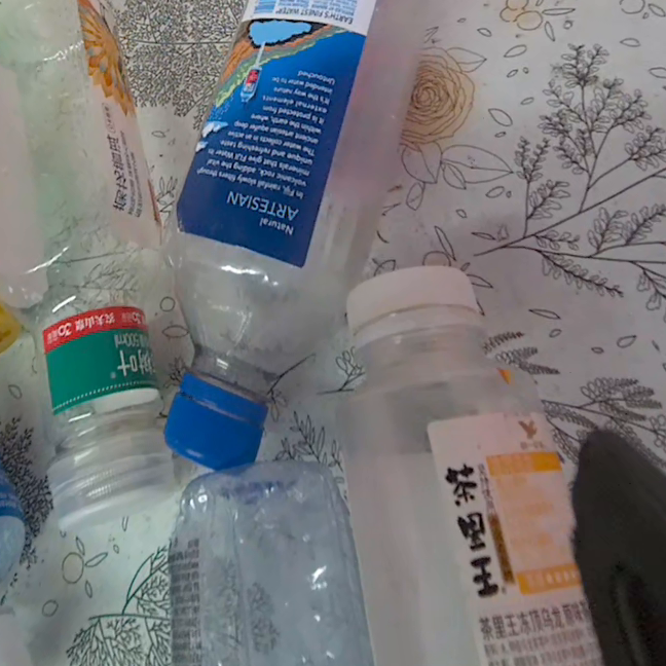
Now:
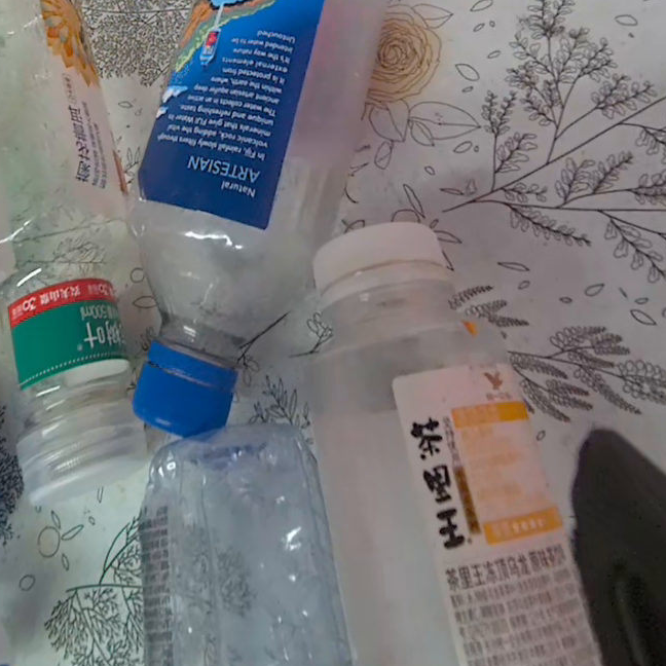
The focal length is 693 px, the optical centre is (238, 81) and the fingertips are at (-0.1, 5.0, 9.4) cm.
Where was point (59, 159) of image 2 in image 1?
[96, 186]
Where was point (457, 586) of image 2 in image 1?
[491, 635]
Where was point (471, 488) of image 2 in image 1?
[505, 537]
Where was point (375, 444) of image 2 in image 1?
[406, 487]
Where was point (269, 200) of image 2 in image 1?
[307, 239]
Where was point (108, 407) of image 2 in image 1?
[138, 436]
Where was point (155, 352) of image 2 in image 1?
[188, 382]
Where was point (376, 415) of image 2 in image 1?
[407, 457]
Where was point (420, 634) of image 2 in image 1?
out of view
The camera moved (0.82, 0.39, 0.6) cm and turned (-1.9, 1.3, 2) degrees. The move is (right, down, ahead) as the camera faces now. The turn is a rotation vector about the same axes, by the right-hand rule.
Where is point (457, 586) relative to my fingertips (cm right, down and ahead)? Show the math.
Same point in image 1: (491, 635)
Lens distortion: small
With the camera's turn undone = (491, 635) rotated by (1.9, -1.3, -2) degrees = (485, 586)
Parallax in x = 485 - 457 = 28 px
Pixels from centre = 485 - 238 = 247 px
Depth = (focal length · move right - pixels from centre · move ahead) / parallax = (693 · 0.82 - 247 · 0.6) / 28 = (568.26 - 148.2) / 28 = 420.06 / 28 = 15.0 cm
Right of the camera ≈ 4.8 cm
Down from the camera ≈ 10.3 cm
Offset = (right, down, depth) - fingertips = (4.8, 10.3, 15.0) - (-0.1, 5.0, 9.4) = (4.9, 5.3, 5.6) cm
Between the fingers? no
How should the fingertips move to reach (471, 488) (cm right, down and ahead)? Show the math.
Same point in image 1: (505, 537)
Lens distortion: small
With the camera's turn undone = (505, 537) rotated by (1.9, -1.3, -2) degrees = (497, 492)
Parallax in x = 497 - 471 = 26 px
Pixels from centre = 497 - 238 = 259 px
Depth = (focal length · move right - pixels from centre · move ahead) / parallax = (693 · 0.82 - 259 · 0.6) / 26 = (568.26 - 155.4) / 26 = 412.86 / 26 = 15.9 cm
Right of the camera ≈ 5.4 cm
Down from the camera ≈ 8.8 cm
Offset = (right, down, depth) - fingertips = (5.4, 8.8, 15.9) - (-0.1, 5.0, 9.4) = (5.5, 3.8, 6.5) cm
Between the fingers? no
